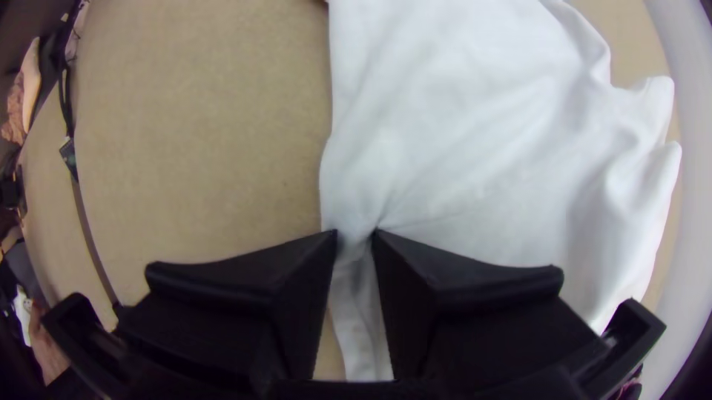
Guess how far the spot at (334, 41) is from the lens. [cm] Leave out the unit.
10.2
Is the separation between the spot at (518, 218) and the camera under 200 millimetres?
yes
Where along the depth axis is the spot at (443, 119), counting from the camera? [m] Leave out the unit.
0.104
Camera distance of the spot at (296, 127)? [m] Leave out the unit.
0.114
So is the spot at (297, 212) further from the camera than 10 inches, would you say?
no
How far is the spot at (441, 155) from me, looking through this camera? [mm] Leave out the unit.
106
